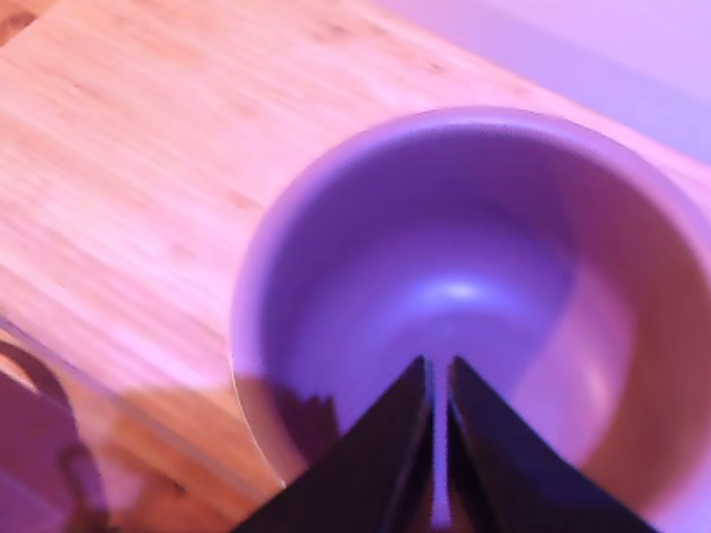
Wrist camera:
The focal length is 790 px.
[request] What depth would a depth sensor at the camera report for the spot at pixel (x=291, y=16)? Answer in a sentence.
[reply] Its depth is about 49.7cm.
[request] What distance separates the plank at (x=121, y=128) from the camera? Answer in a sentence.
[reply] It's roughly 45.3cm from the lens.
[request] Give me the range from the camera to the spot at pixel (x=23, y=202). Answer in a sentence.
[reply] That's 42.8cm.
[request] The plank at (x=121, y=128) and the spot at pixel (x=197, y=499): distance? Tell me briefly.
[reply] Close to 22.2cm.
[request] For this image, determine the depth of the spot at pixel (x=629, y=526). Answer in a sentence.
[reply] I'd estimate 8.0cm.
